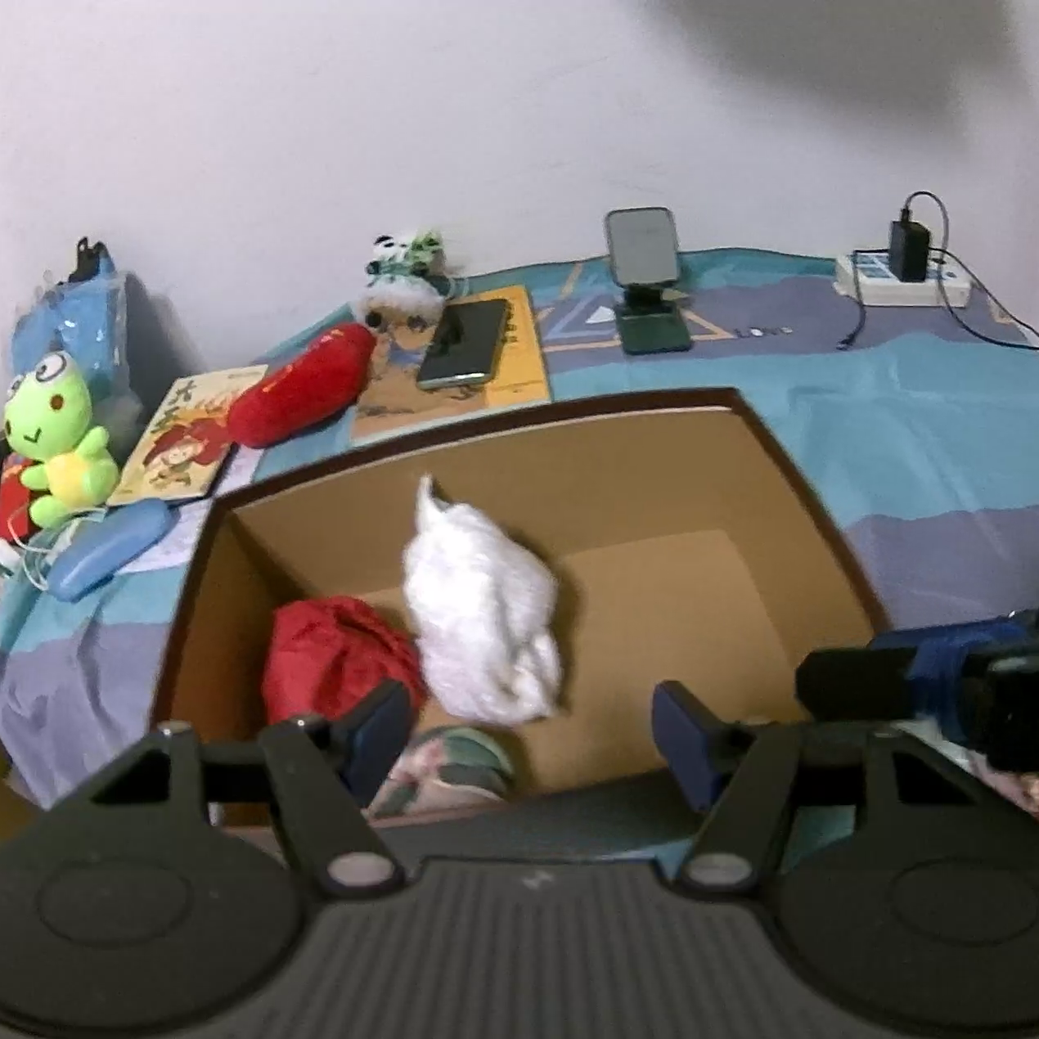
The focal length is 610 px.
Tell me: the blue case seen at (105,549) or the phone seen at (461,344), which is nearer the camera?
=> Closer: the blue case
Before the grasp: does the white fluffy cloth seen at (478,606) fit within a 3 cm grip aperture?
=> Nope.
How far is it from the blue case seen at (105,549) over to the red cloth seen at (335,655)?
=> Estimated: 33.8 cm.
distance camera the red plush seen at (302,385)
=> 52.6 cm or so.
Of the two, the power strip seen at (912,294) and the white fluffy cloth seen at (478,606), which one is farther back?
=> The farther one is the power strip.
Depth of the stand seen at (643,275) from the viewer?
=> Estimated at 53.9 cm.
